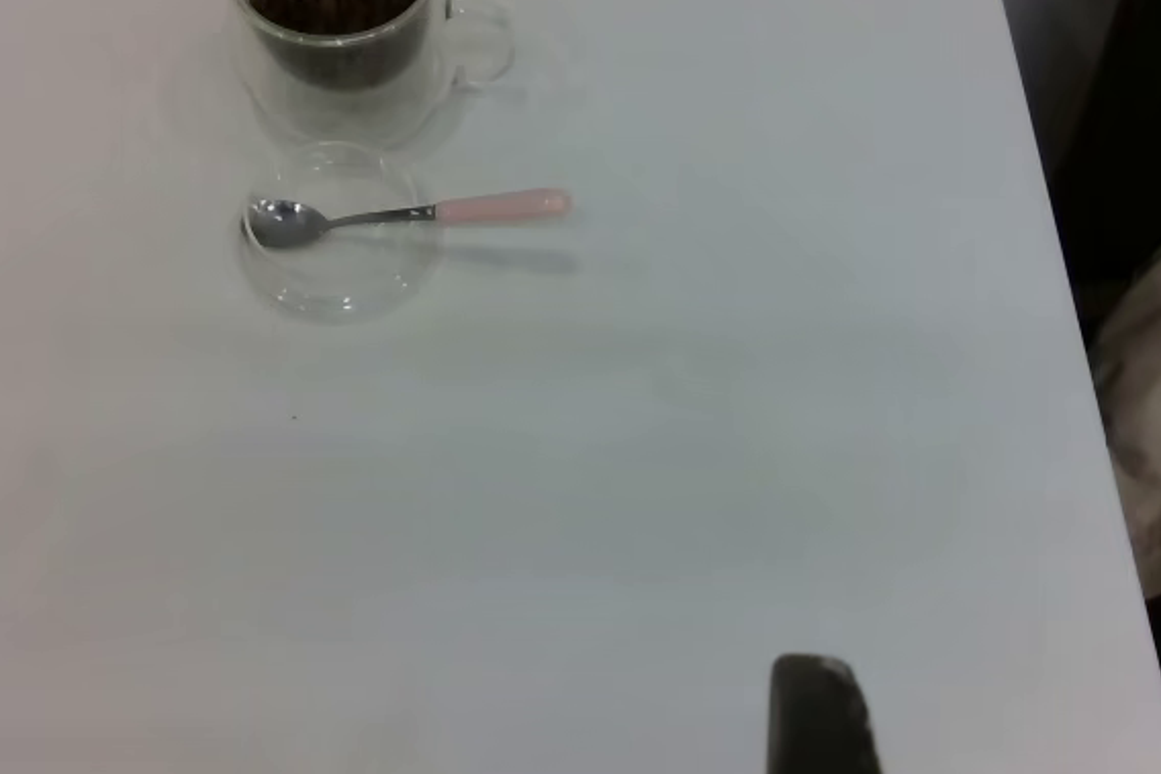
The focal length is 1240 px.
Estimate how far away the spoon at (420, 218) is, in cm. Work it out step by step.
Real size ≈ 13.9 cm
Endpoints: (250, 224), (563, 213)
Size in the image = √((563 - 250)² + (224 - 213)²) = 313 px
Depth = focal length · real size / size in the image = 1240 · 13.9 / 313 = 55.1 cm
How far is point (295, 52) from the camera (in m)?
0.528
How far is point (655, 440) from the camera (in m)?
0.516
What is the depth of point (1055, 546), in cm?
50.0
